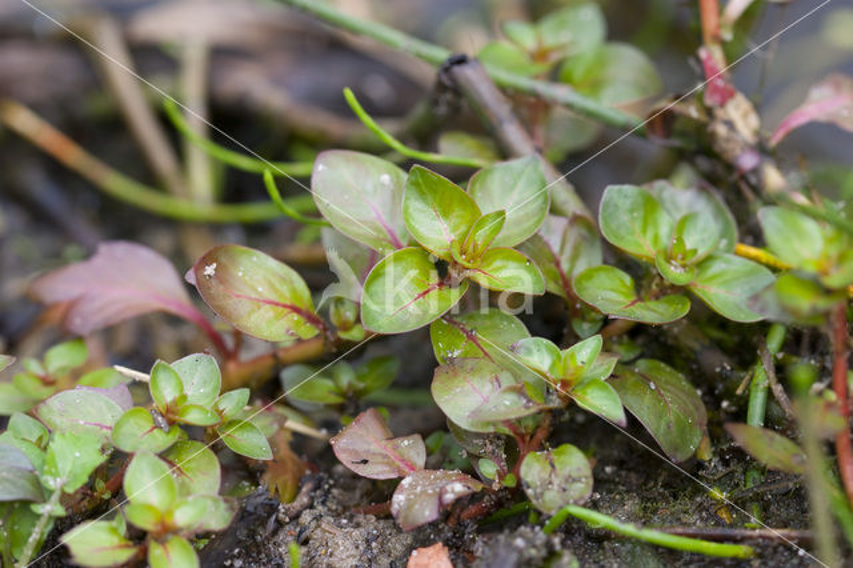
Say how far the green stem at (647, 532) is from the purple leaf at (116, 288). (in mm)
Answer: roughly 69 mm
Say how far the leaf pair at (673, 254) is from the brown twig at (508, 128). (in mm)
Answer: roughly 30 mm
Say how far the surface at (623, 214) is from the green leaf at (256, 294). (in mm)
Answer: roughly 41 mm
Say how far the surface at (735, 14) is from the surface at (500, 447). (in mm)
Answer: roughly 63 mm
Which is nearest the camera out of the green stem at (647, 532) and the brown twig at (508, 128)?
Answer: the green stem
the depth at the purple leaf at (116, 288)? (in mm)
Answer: roughly 135 mm
